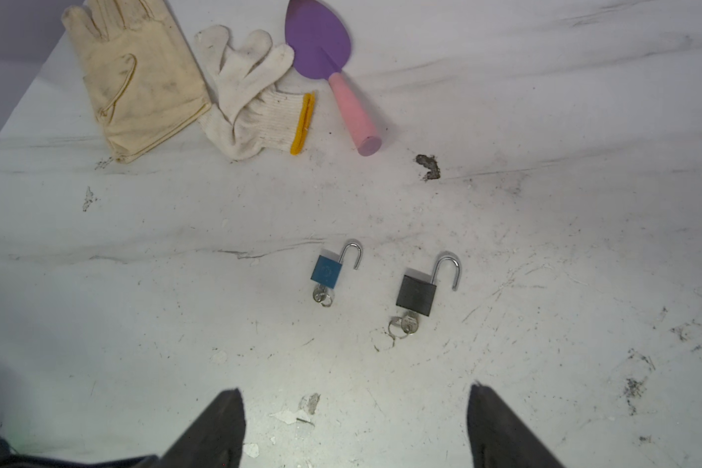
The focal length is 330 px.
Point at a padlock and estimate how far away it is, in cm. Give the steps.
Position in the image: (325, 272)
Edges: (312, 297), (354, 240)
Size in pixels = √((354 - 312)² + (297 - 240)²) = 71 px
Physical size ≈ 6.7 cm
Depth = focal length × physical size / size in pixels = 330 × 6.7 / 71 = 31.1 cm
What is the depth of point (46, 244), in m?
0.389
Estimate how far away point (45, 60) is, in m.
0.482
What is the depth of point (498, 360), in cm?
30.1
